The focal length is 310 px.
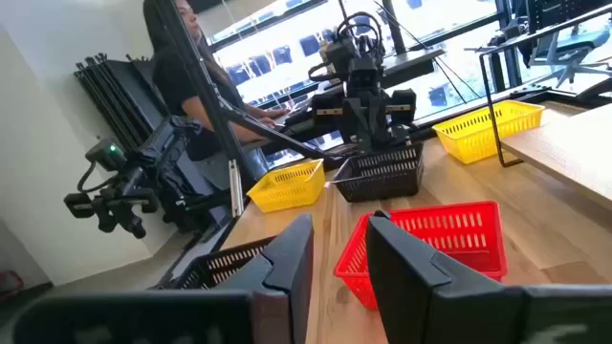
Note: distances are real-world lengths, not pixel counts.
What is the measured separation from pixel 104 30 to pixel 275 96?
1.58 m

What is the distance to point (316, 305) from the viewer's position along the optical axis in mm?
357

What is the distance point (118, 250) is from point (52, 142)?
1.04 meters

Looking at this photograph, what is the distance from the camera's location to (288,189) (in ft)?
2.05

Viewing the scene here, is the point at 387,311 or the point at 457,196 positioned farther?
the point at 457,196

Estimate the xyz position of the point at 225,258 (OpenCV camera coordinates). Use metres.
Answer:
(-0.125, 0.123, 0.451)

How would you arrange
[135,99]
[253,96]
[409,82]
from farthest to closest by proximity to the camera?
[253,96] → [135,99] → [409,82]

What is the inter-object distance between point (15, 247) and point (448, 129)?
354.2cm

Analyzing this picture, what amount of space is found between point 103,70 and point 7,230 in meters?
1.70

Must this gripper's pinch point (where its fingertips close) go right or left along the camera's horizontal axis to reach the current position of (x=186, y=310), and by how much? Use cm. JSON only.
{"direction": "left", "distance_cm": 2.5}

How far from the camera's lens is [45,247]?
8.825ft

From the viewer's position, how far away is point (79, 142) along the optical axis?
221.4 centimetres

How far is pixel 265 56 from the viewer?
323.1cm

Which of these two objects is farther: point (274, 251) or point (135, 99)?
point (135, 99)

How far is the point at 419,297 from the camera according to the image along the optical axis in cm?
6.6

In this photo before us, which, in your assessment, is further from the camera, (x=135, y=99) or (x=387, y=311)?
(x=135, y=99)

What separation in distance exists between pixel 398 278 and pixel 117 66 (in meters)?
2.62

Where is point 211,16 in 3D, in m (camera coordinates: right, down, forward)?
(-1.075, -1.691, 3.331)

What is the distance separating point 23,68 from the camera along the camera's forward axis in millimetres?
2083

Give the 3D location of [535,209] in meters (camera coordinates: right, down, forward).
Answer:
(0.272, 0.044, 0.374)

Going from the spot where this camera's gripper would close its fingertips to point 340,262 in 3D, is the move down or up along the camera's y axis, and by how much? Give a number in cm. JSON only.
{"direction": "down", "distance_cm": 7.4}

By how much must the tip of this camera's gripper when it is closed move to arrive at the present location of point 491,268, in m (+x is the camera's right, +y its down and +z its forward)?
(0.172, 0.079, 0.206)

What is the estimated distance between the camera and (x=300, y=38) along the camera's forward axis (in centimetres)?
313.2

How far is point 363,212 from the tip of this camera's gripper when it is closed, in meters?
0.42

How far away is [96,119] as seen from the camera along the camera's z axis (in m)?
2.29

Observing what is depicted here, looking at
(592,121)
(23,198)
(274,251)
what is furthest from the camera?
(23,198)

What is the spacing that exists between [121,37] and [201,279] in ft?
9.67
